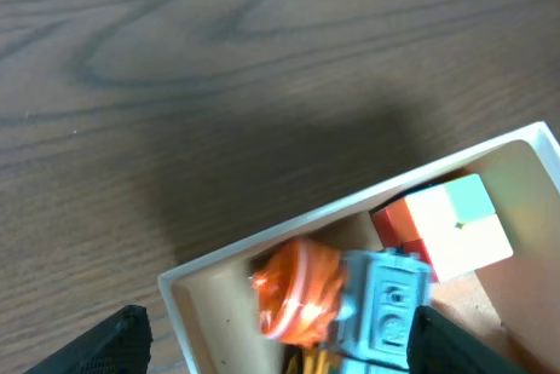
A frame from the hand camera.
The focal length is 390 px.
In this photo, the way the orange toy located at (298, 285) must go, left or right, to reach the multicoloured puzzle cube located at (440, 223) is right.
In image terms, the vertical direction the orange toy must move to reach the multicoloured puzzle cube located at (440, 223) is up.
